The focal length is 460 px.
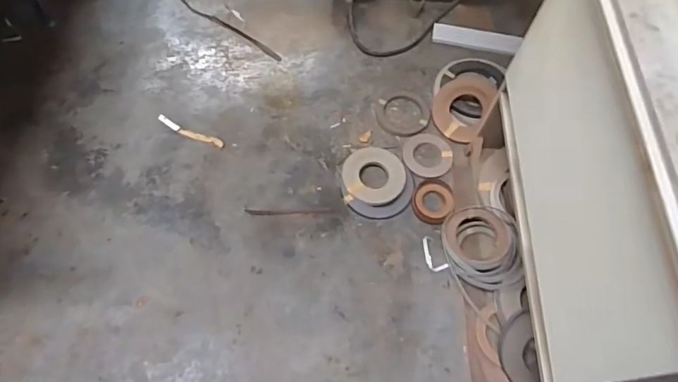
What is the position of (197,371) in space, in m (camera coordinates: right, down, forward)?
(-0.441, 0.564, 1.450)

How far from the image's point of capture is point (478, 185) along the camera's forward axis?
1702 millimetres

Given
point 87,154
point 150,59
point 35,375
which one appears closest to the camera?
point 35,375

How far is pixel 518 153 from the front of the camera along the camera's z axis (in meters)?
1.333

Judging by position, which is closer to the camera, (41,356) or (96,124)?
(41,356)

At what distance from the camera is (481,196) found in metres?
1.671

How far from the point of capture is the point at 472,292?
5.005 ft

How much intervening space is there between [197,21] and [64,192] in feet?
3.251

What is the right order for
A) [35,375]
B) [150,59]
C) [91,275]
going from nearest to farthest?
[35,375] < [91,275] < [150,59]

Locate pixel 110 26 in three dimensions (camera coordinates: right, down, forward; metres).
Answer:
(-1.072, -0.771, 2.176)

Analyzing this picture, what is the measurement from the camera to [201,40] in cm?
212.6

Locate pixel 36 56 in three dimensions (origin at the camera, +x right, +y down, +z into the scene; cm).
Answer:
(-134.4, -59.6, 206.1)

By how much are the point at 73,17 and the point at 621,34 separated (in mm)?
2284

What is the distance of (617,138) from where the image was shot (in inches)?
40.57

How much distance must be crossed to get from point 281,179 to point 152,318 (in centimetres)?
64.2

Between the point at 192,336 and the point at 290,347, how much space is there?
31.6 centimetres

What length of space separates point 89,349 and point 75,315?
0.116 m

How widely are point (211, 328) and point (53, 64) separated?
1424mm

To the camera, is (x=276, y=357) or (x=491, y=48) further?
(x=491, y=48)

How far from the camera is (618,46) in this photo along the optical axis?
2.646ft

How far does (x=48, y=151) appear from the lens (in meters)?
1.793

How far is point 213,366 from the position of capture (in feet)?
4.787

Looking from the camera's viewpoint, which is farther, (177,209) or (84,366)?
(177,209)
